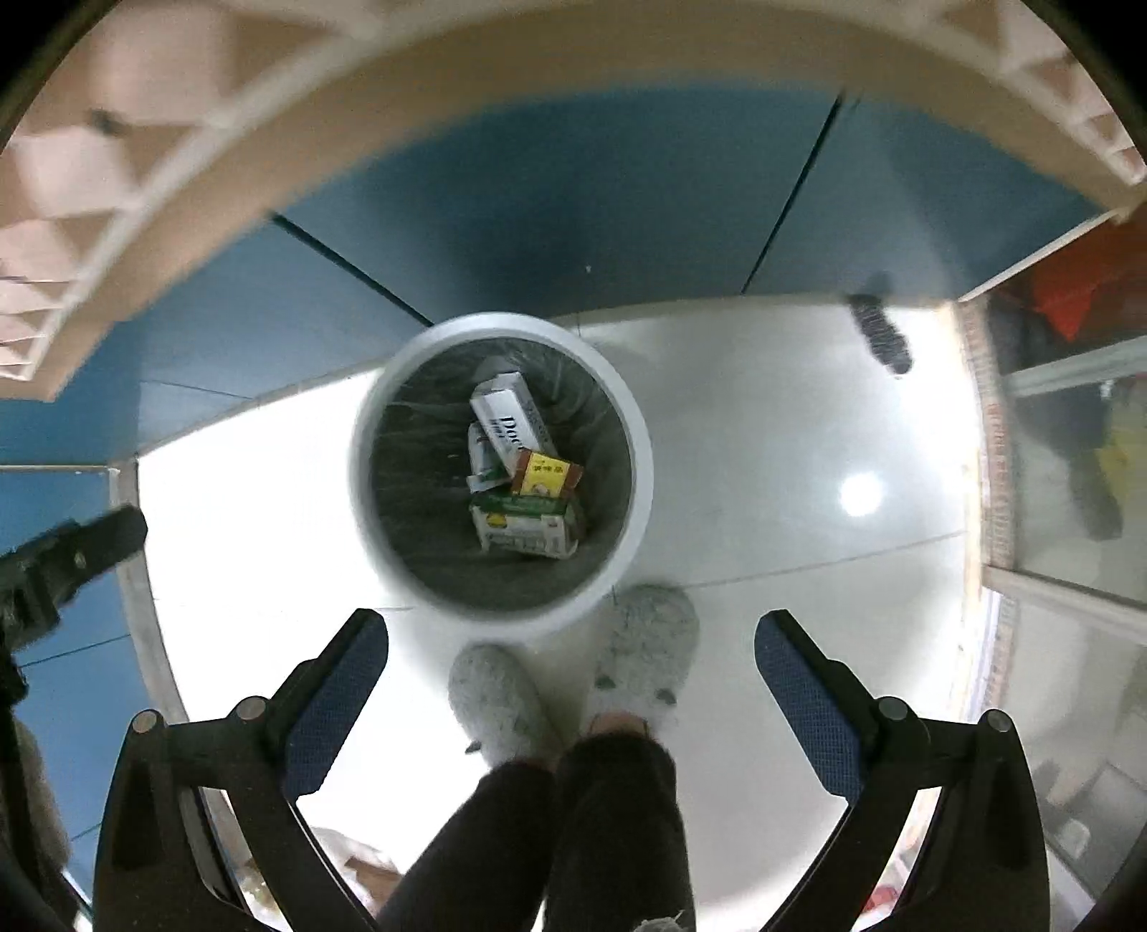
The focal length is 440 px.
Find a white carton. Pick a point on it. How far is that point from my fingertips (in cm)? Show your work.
Where the fingertips would meet: pixel (574, 611), depth ≈ 12.9 cm
White carton: pixel (503, 406), depth ≈ 39.9 cm
Forward = object depth - fingertip depth = 39.9 - 12.9 = 27.0 cm
Right of the fingertips ≈ -6.2 cm
Down from the fingertips ≈ -11.2 cm
Total distance = sqrt(forward^2 + right^2 + down^2) = sqrt(27.0^2 + (-6.2)^2 + (-11.2)^2) = 29.9 cm
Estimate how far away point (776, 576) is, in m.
0.525
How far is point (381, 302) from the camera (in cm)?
35.3
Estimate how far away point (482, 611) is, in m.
0.336
